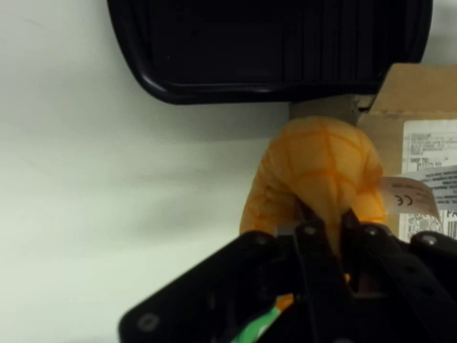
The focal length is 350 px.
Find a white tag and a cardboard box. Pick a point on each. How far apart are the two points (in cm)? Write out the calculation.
White tag: at (456, 181), depth: about 20.2 cm
Cardboard box: at (426, 93), depth: about 18.9 cm
Gap in the image plane: about 5.3 cm
Depth gap = 20.2 - 18.9 = 1.3 cm
Straight-line distance = sqrt(gap in the image plane^2 + depth gap^2) = sqrt(5.3^2 + 1.3^2) = 5.5 cm
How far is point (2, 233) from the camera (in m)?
0.251
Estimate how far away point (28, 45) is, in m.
0.242
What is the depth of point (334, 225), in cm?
14.0
